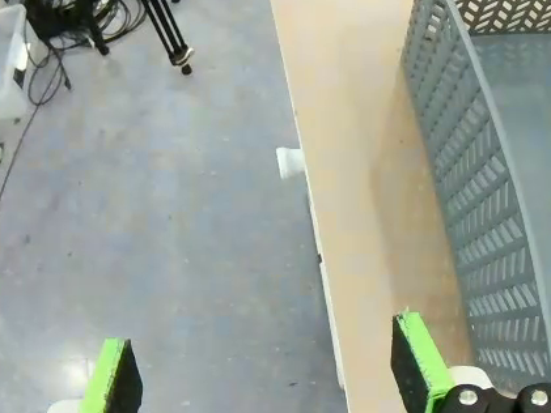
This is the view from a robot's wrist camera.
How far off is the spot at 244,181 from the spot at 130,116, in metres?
0.406 metres
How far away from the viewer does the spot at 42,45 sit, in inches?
57.2 inches
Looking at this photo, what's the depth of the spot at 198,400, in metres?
1.122 metres
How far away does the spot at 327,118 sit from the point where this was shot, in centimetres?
35.8 centimetres
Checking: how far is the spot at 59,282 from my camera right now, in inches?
48.0 inches
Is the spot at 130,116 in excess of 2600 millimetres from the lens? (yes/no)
No
